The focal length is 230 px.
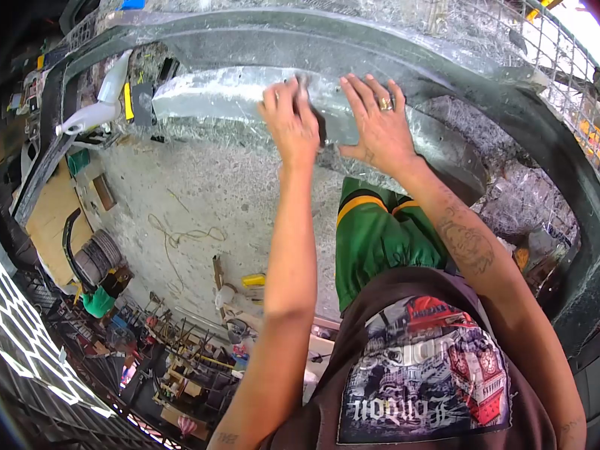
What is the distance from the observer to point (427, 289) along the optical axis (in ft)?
0.945

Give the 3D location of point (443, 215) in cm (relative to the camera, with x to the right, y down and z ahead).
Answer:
(19.8, -1.4, 27.4)

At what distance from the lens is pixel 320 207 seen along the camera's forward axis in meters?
1.444

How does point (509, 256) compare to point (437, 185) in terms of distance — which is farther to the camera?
point (437, 185)

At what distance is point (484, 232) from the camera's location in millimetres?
232

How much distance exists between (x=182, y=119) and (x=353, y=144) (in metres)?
0.459

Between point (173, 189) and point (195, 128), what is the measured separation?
1479mm

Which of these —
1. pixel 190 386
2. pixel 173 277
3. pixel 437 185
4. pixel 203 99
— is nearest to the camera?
pixel 437 185

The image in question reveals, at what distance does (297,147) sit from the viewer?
1.079 ft

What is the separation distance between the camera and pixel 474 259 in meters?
0.231

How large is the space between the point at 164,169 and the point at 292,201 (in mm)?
1813

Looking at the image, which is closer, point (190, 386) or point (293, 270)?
point (293, 270)

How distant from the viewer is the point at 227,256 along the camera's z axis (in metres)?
2.014

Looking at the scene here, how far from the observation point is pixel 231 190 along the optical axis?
159.0 centimetres

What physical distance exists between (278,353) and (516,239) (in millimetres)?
591

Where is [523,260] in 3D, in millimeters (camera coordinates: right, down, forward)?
(523, 77, 342)

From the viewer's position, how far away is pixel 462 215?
0.847 ft

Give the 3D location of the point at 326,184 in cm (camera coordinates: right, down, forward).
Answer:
(15.3, -23.8, 134.7)

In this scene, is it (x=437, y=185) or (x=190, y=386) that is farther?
(x=190, y=386)

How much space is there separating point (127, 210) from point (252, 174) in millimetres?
2067

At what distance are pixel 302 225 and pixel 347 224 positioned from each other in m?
0.290

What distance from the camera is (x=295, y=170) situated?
34.0 cm

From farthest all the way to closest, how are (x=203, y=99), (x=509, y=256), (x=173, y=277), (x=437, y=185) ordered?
(x=173, y=277) → (x=203, y=99) → (x=437, y=185) → (x=509, y=256)
